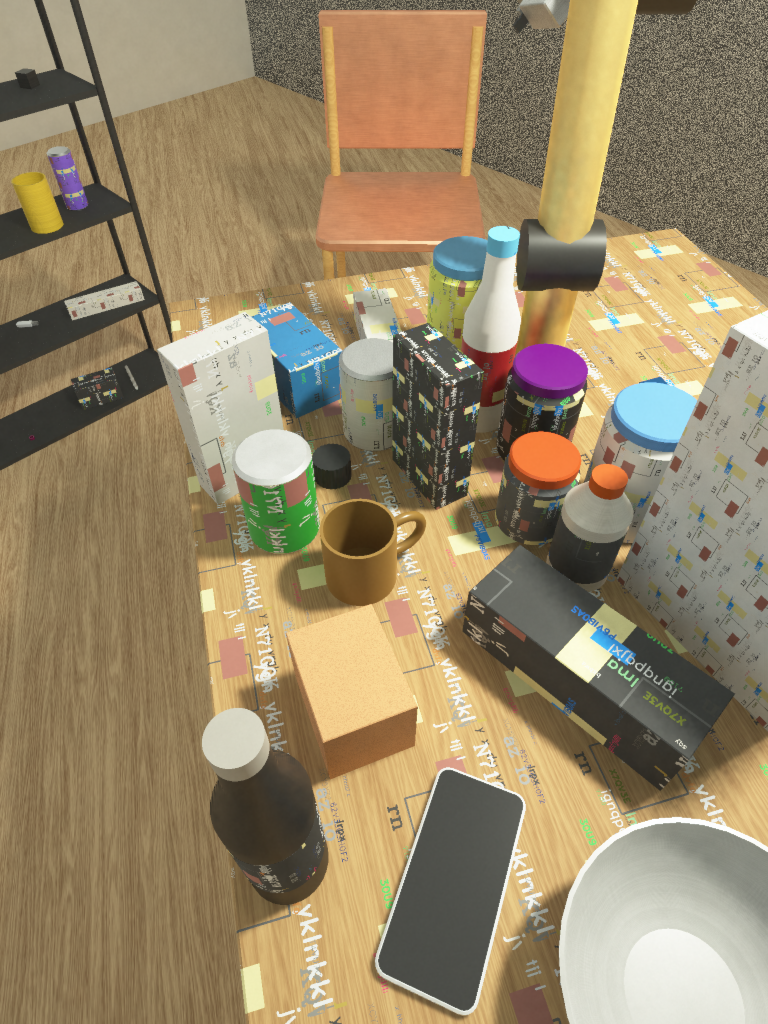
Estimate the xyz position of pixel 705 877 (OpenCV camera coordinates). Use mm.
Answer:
(224, 254, 464)

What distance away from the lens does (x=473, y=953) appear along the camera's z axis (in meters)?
0.45

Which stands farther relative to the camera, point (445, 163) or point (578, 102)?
point (445, 163)

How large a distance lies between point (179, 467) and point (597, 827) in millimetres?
1541

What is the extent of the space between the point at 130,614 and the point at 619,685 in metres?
1.26

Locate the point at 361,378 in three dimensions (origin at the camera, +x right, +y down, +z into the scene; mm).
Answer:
(-23, -139, 695)

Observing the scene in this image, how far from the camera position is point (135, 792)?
4.143ft

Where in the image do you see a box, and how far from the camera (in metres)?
(301, 360), 0.775 metres

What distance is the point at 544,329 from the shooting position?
0.75m

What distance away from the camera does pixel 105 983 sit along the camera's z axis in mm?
1070

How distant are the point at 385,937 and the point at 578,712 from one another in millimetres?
224

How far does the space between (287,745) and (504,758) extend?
0.586 ft

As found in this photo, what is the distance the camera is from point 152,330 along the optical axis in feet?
7.35

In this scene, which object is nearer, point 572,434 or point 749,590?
point 749,590

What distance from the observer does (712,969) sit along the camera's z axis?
0.45 metres

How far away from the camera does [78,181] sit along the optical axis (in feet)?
5.30

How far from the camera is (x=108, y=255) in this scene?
2.56m

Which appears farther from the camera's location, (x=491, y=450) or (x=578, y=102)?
(x=491, y=450)

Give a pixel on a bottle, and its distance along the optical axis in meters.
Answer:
(592, 528), 0.580 meters
